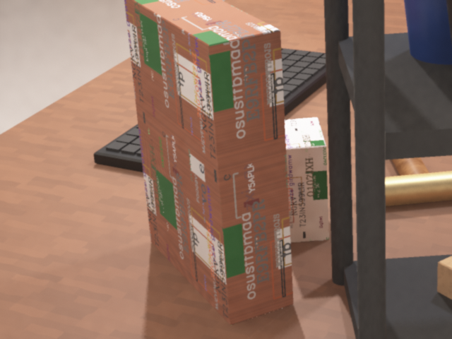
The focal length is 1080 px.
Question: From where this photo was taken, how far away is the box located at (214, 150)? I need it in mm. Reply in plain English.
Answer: Its depth is about 774 mm.

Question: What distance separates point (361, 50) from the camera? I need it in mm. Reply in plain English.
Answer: Its depth is about 602 mm.

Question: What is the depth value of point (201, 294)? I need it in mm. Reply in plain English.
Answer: Approximately 874 mm.

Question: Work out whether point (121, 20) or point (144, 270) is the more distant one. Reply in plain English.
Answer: It's point (121, 20).

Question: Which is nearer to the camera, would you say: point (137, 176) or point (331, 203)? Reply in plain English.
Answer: I'd say point (331, 203).

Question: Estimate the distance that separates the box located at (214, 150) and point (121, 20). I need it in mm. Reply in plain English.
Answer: The distance is about 2988 mm.

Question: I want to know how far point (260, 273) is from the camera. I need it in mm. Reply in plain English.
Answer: The camera is 827 mm from point (260, 273).

